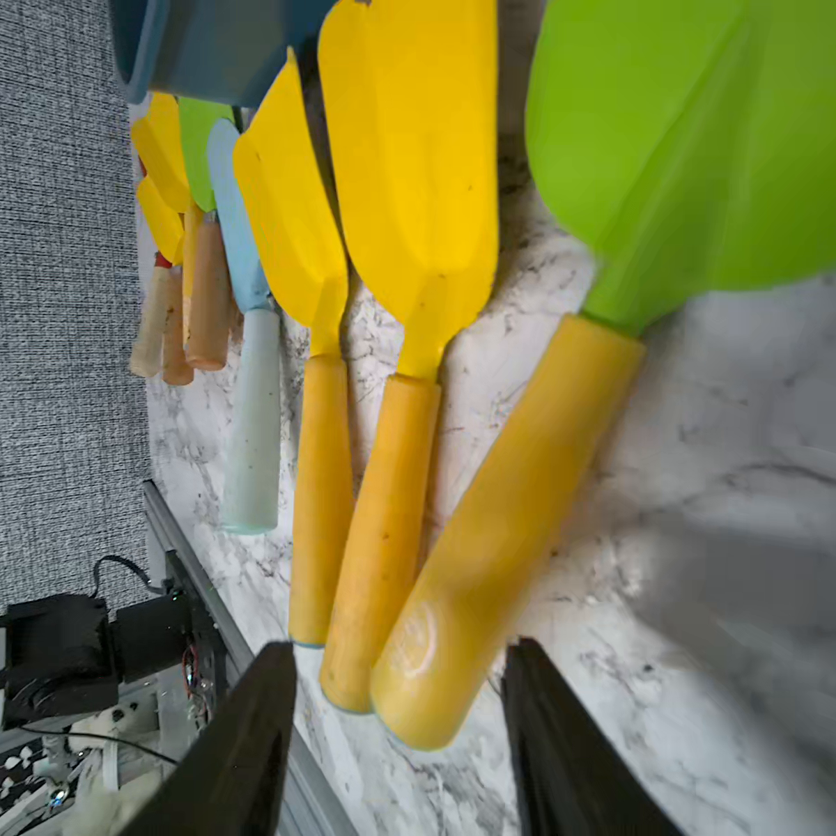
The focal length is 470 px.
(1) how much do we shift the wrist sideways to center the fingers on the yellow handle near (469, 596)
Solution: 0.014 m right
(2) Fingertips to the yellow shovel near (404, 56), what's the distance?
Solution: 0.144 m
(3) in gripper frame, up/down to the yellow handle near (469, 596)?
Solution: 0.011 m up
(4) I'd like the distance from the camera to the yellow handle near (469, 596).
Solution: 0.097 m
